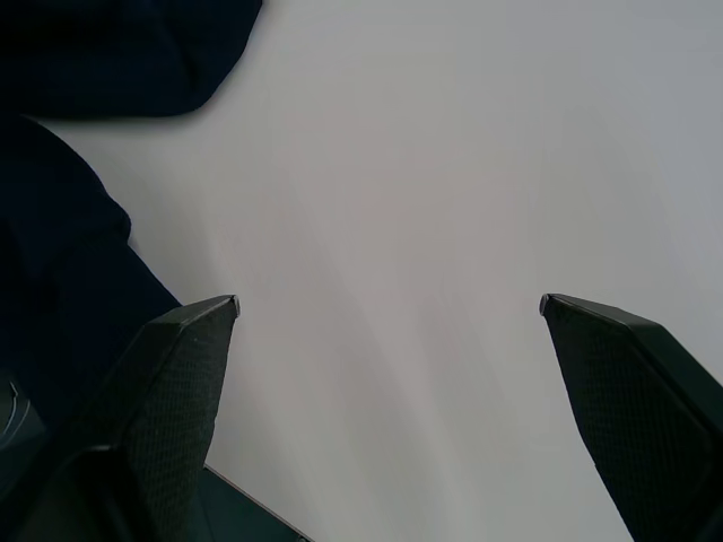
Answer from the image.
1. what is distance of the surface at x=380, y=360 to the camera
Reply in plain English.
Around 20.0 centimeters.
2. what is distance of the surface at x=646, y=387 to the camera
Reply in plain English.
Around 6.6 centimeters.
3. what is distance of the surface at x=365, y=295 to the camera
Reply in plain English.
Around 20.9 centimeters.
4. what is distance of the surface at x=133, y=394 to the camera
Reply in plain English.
Around 5.9 centimeters.
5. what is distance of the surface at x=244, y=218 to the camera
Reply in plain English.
Around 21.5 centimeters.
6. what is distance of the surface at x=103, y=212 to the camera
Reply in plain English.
Around 16.9 centimeters.
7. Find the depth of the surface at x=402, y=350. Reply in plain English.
I'd say 20.2 centimeters.
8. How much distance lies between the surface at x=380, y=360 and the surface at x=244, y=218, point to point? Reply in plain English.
Best guess: 9.3 centimeters.
